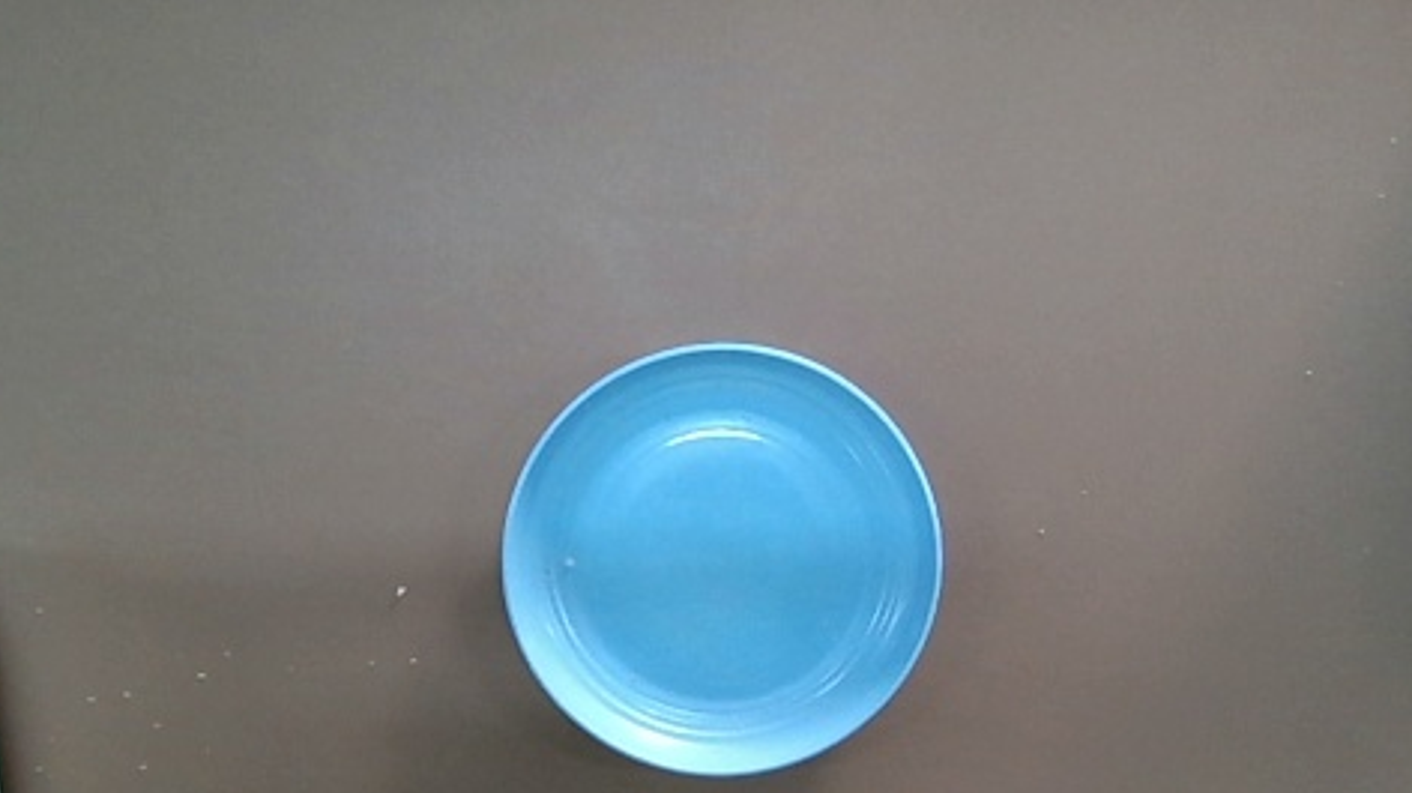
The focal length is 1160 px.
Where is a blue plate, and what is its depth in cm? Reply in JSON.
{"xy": [722, 525], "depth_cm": 53.9}
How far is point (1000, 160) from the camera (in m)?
0.528
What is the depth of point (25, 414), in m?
0.526
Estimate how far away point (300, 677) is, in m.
0.548
